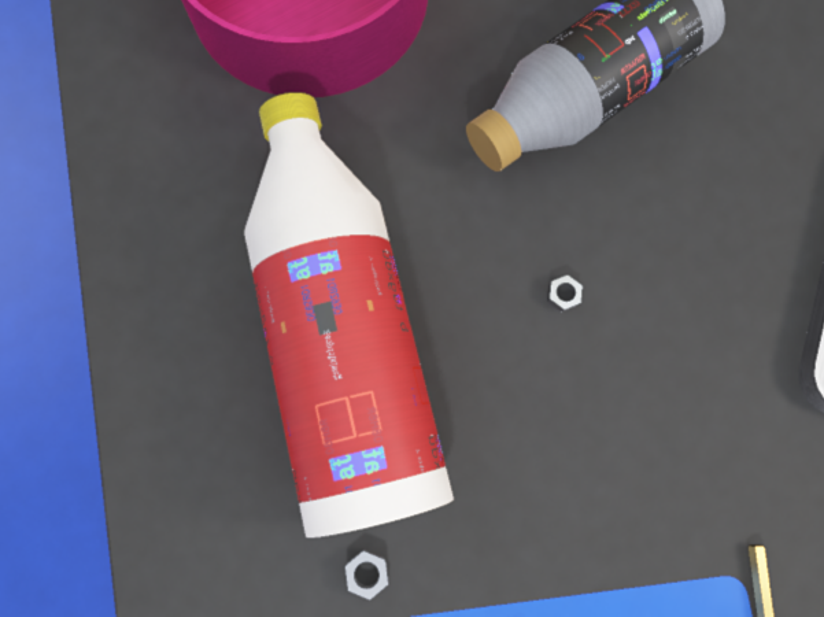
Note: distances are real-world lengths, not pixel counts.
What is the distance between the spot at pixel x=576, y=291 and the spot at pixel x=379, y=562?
About 17 centimetres.
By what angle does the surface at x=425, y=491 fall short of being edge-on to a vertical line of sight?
About 50°.
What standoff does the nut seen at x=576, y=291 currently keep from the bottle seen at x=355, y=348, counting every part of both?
About 8 centimetres.
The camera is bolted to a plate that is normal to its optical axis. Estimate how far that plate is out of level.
About 12°.
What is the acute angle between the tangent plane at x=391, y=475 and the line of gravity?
About 74°.
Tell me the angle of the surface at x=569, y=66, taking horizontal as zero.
About 3°.
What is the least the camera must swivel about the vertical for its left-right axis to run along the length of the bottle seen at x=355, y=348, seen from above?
About 76°.
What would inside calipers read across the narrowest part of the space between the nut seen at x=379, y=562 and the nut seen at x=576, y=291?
About 16 centimetres.
